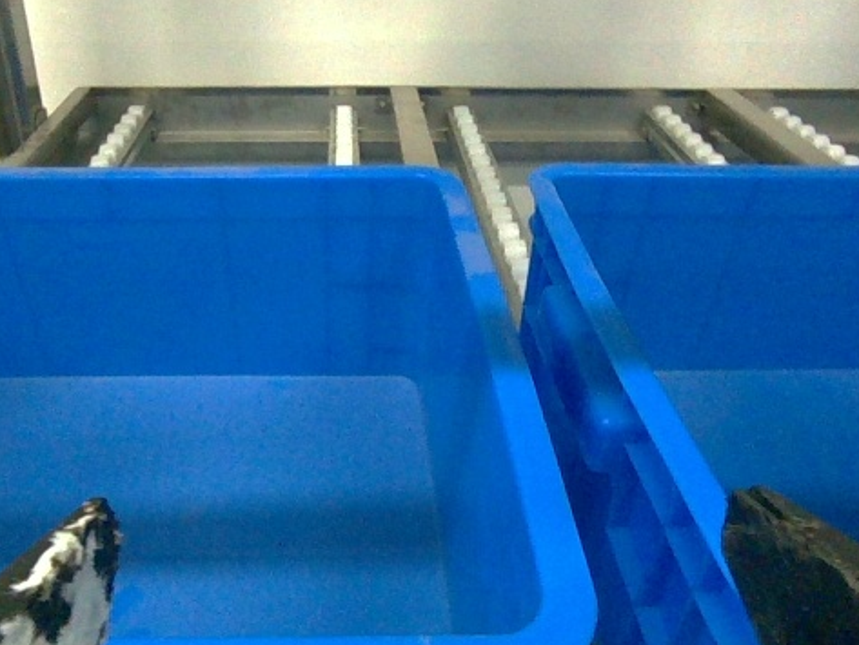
can u tell if the blue box @ (271,360) is left or right of gripper left
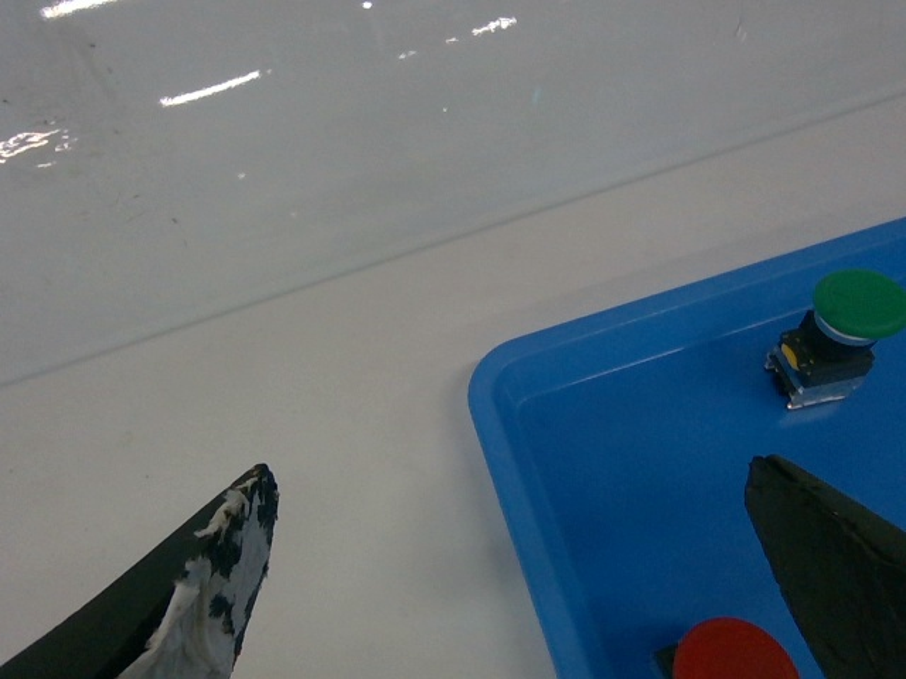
can u tell if the red button @ (725,647) is left or right of gripper right
